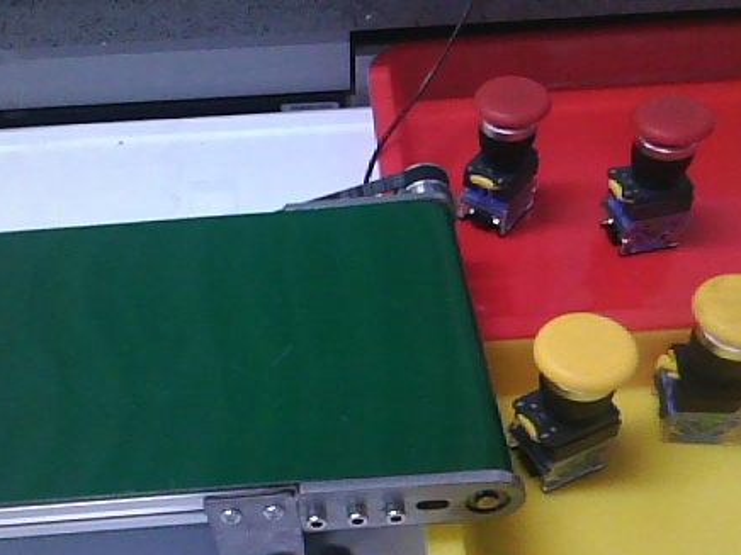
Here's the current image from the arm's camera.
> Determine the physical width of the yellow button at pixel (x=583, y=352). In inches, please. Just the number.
1.4
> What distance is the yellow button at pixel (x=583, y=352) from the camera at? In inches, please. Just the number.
12.4
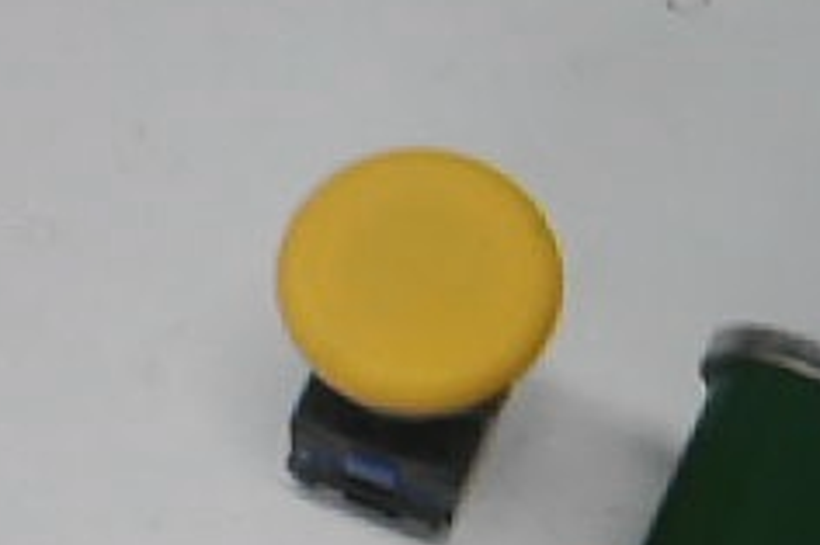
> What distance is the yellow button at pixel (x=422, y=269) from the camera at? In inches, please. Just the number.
9.0
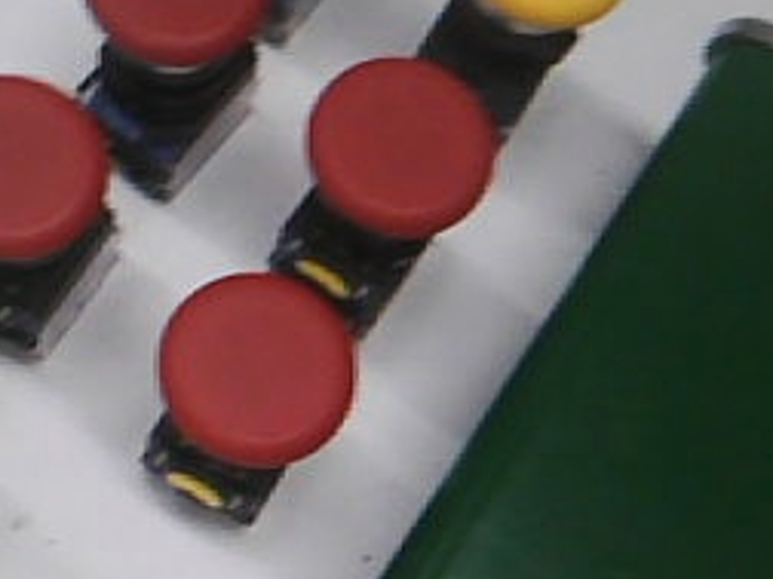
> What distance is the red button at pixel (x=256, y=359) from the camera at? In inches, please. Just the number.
11.2
